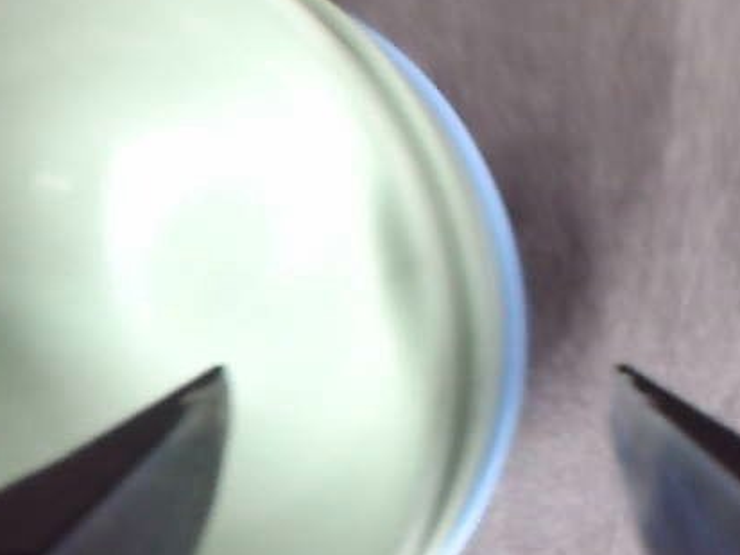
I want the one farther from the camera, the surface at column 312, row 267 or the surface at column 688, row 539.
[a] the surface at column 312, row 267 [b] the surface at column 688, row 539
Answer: [a] the surface at column 312, row 267
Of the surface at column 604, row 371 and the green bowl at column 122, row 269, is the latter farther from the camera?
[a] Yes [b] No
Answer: [a] Yes
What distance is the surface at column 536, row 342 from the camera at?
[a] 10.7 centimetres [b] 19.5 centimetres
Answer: [b] 19.5 centimetres
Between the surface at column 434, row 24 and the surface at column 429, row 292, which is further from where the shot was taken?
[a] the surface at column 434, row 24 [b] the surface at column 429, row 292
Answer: [a] the surface at column 434, row 24
